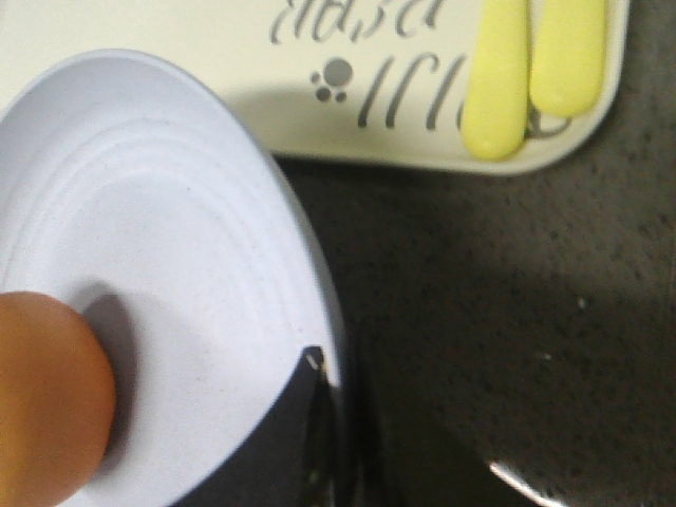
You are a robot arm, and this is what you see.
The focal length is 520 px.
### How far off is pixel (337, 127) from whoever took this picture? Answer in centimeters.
About 21.5 centimeters from the camera.

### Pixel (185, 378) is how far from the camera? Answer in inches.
The camera is 6.3 inches from pixel (185, 378).

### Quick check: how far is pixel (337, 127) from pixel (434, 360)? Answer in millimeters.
Approximately 101 millimeters.

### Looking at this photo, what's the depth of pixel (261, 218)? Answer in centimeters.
14.7 centimeters, roughly.

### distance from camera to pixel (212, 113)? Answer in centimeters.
14.7 centimeters or so.

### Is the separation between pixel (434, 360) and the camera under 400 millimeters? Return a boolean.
True

